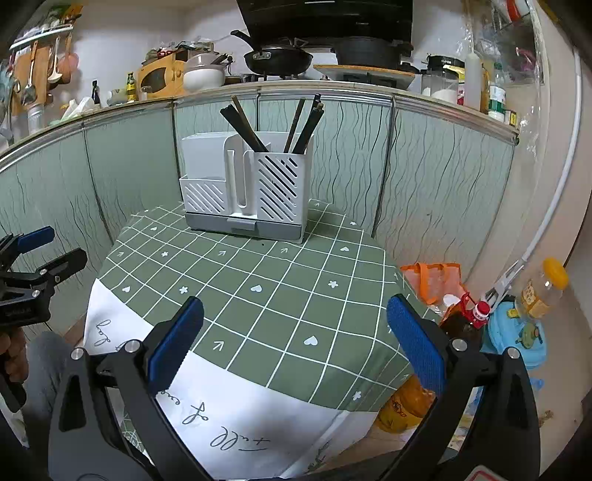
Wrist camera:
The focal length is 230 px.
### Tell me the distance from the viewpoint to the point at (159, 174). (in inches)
The camera is 34.2 in from the point at (159, 174).

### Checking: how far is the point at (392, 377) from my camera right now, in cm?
The point at (392, 377) sits about 25.7 cm away.

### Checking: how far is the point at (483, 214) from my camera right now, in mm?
Somewhere near 561 mm.

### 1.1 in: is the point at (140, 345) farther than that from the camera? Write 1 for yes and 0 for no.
1

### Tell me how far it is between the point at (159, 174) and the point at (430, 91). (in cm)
About 112.3 cm, straight-line.

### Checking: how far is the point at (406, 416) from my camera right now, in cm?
33.5 cm from the camera.

